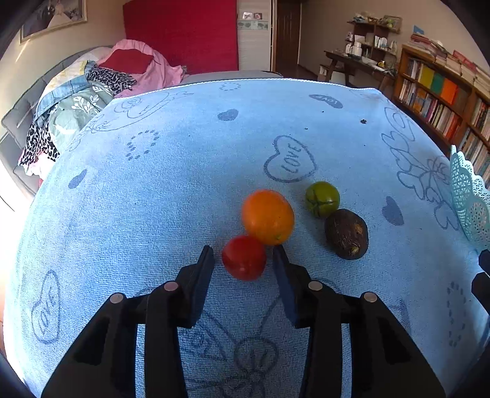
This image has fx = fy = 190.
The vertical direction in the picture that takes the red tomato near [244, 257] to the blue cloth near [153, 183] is up.
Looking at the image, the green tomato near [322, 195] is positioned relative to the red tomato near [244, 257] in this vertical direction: up.
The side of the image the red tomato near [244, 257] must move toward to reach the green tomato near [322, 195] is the right.
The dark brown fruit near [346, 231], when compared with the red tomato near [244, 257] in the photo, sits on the right.
